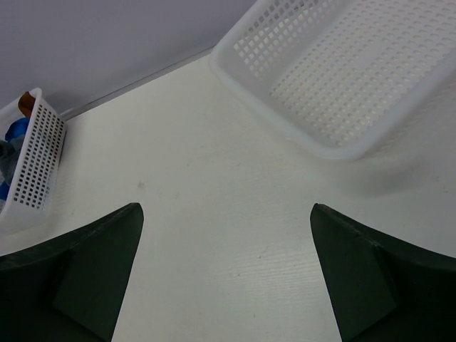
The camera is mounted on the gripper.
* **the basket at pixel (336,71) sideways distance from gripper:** right by 16.3 cm
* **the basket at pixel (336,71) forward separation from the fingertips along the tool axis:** 28.9 cm
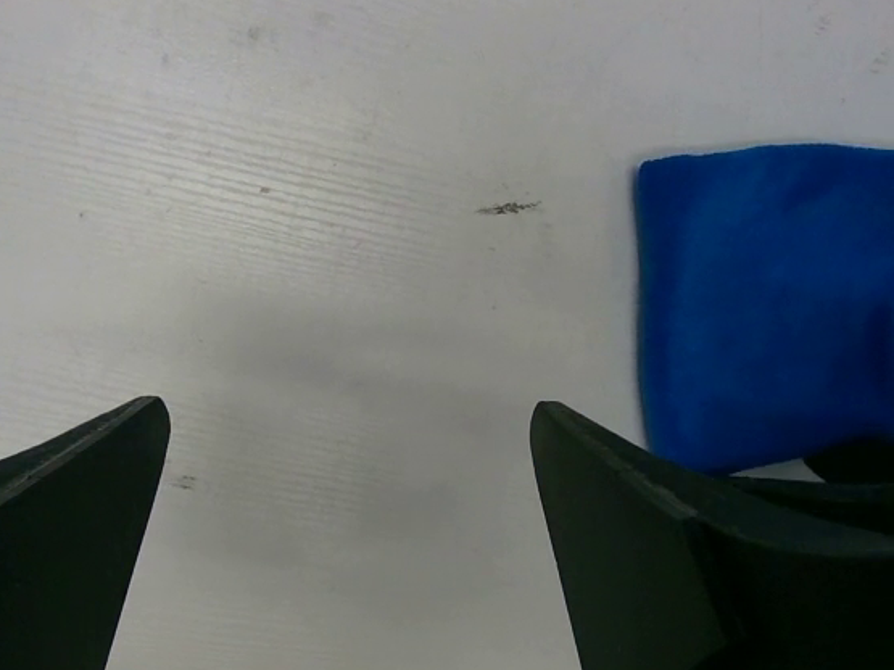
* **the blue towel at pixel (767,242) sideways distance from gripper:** right by 18.5 cm
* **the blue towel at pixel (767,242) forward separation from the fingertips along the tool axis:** 14.0 cm
